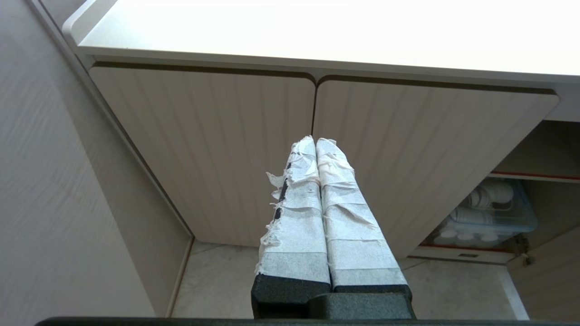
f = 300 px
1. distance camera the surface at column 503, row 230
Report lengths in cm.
About 101.4 cm
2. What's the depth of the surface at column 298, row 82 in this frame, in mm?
About 509 mm
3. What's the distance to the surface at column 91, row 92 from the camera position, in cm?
About 60.0 cm
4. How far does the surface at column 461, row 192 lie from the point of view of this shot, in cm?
About 74.3 cm
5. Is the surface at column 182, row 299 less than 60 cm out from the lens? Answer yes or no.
No
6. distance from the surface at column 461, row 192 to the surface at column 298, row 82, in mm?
About 527 mm
